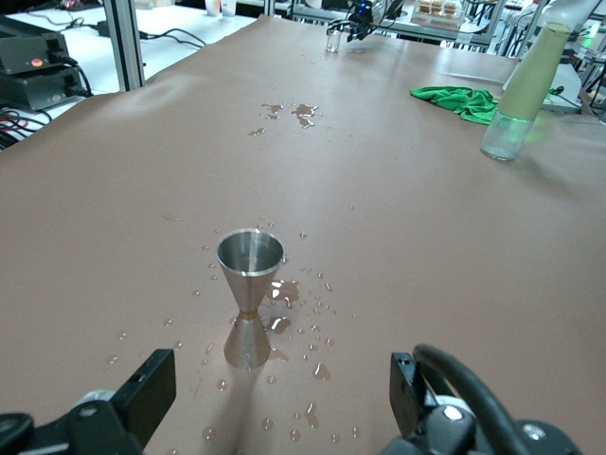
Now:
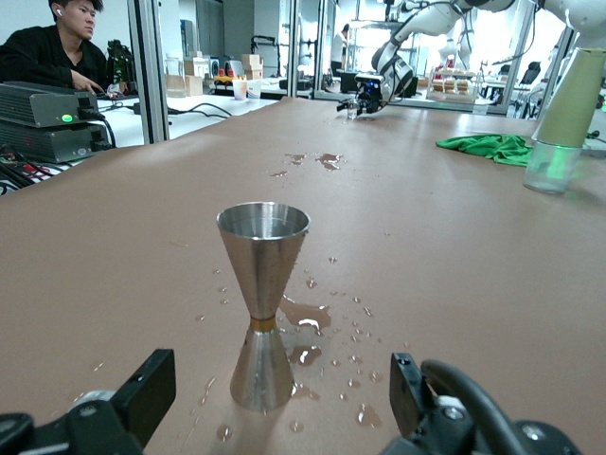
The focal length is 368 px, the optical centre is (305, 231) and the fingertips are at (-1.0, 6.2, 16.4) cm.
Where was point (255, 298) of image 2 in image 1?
[245, 302]
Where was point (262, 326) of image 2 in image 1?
[249, 316]
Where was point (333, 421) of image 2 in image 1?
[297, 375]
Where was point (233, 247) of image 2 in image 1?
[229, 276]
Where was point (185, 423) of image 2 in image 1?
[194, 378]
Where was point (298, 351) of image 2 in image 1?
[273, 320]
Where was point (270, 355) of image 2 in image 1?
[253, 334]
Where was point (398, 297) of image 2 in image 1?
[353, 272]
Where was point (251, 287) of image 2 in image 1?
[242, 297]
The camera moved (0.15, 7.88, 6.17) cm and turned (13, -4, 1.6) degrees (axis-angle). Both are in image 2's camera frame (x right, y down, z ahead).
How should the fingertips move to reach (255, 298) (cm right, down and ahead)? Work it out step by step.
Same point in image 1: (245, 302)
Lens distortion: small
With the camera's turn undone = (245, 302) rotated by (-13, 4, -1.6) degrees = (271, 395)
Disparity in y = 395 − 298 = 97 px
Pixels from centre = 395 − 231 = 164 px
Depth = (focal length × move down − pixels from centre × move ahead) / disparity = (368 × 7.88 − 164 × 6.17) / 97 = (2899.84 − 1011.88) / 97 = 1887.96 / 97 = 19.5 cm
Right of the camera = (x − centre x) × depth / focal length = (255 − 305) × 19.5 / 368 = -2.6 cm
Down from the camera = (y − centre y) × depth / focal length = (298 − 231) × 19.5 / 368 = 3.6 cm
Offset = (right, down, depth) − fingertips = (-2.6, 3.6, 19.5) − (-1.0, 6.2, 16.4) = (-1.6, -2.6, 3.1) cm
Between the fingers? no
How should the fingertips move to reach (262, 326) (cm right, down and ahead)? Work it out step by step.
Same point in image 1: (249, 316)
Lens distortion: small
With the camera's turn undone = (249, 316) rotated by (-13, 4, -1.6) degrees = (275, 411)
Disparity in y = 411 − 326 = 85 px
Pixels from centre = 411 − 231 = 180 px
Depth = (focal length × move down − pixels from centre × move ahead) / disparity = (368 × 7.88 − 180 × 6.17) / 85 = (2899.84 − 1110.6) / 85 = 1789.24 / 85 = 21.0 cm
Right of the camera = (x − centre x) × depth / focal length = (262 − 305) × 21.0 / 368 = -2.5 cm
Down from the camera = (y − centre y) × depth / focal length = (326 − 231) × 21.0 / 368 = 5.4 cm
Offset = (right, down, depth) − fingertips = (-2.5, 5.4, 21.0) − (-1.0, 6.2, 16.4) = (-1.5, -0.8, 4.6) cm
Between the fingers? no
